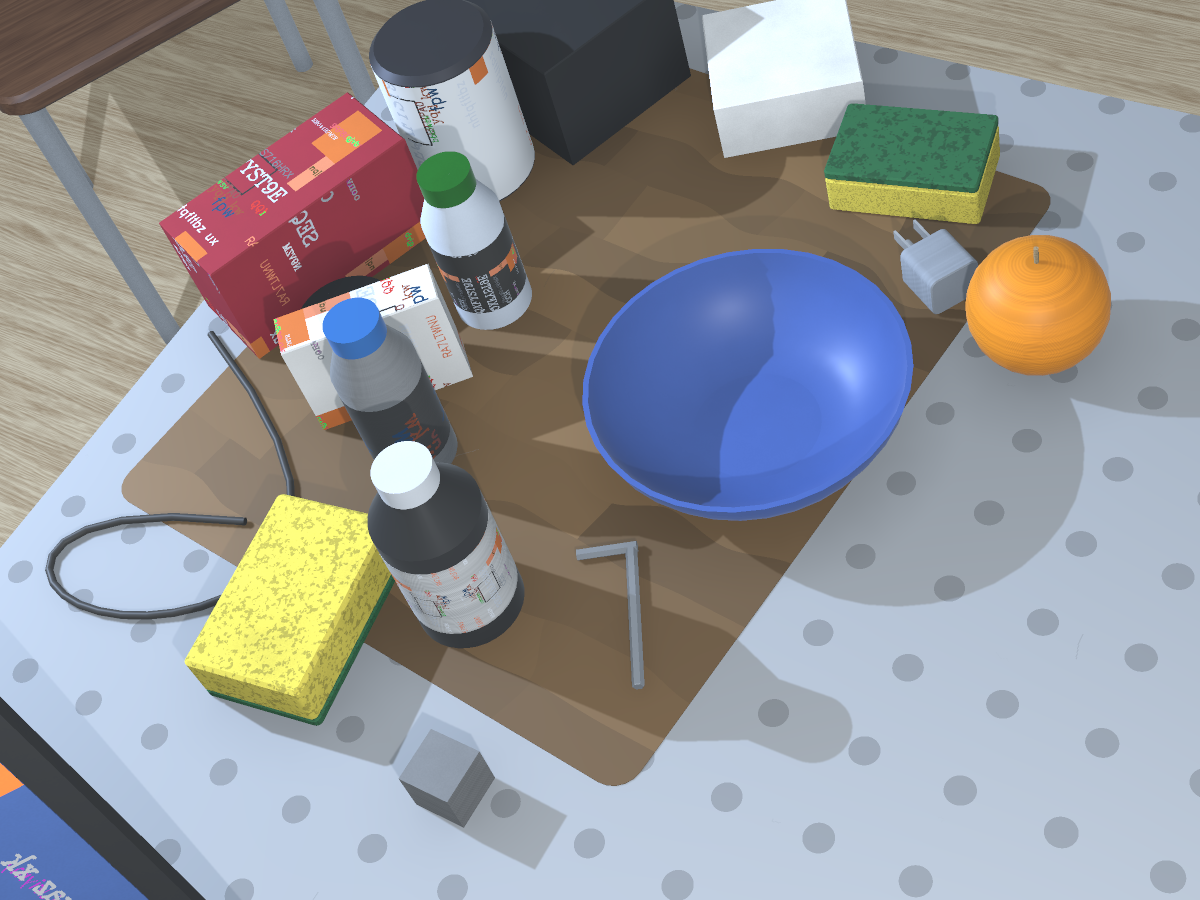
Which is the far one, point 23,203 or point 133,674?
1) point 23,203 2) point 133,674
1)

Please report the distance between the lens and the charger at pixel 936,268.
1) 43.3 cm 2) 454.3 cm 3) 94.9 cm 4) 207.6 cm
3)

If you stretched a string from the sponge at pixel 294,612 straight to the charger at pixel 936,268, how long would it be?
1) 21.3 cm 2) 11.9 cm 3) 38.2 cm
3)

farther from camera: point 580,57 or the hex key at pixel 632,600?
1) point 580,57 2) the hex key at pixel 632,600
1)

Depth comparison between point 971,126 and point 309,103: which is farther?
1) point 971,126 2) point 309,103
2)

